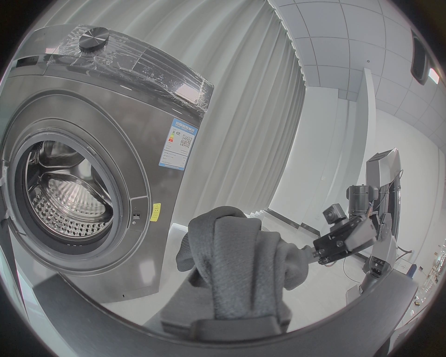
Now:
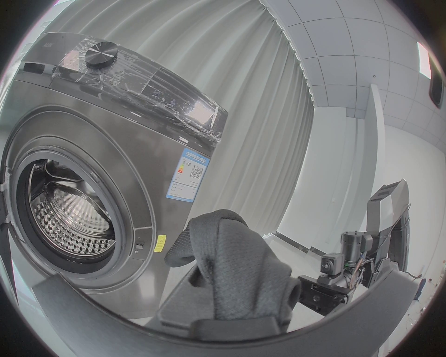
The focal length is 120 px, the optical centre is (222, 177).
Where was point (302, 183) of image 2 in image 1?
[292, 161]
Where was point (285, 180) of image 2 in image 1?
[275, 158]
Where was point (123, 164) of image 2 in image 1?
[118, 136]
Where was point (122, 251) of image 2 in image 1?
[120, 224]
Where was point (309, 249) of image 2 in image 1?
[299, 225]
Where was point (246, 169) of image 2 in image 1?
[236, 146]
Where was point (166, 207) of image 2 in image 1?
[159, 176]
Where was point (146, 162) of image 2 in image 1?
[139, 132]
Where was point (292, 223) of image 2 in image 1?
[283, 201]
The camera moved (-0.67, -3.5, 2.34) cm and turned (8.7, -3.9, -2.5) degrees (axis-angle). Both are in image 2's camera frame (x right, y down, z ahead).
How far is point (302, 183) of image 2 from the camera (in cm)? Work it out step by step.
In image 1: (292, 161)
Lens distortion: too large to triangulate
Estimated depth ~ 205.1 cm
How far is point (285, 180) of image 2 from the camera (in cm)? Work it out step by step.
In image 1: (275, 158)
Lens distortion: small
Without the rotation = (275, 158) rotated by (-8.7, 3.9, 2.5) degrees = (285, 179)
Shift in y = 179 - 180 = -1 px, too small to triangulate
Estimated depth ~ 167.7 cm
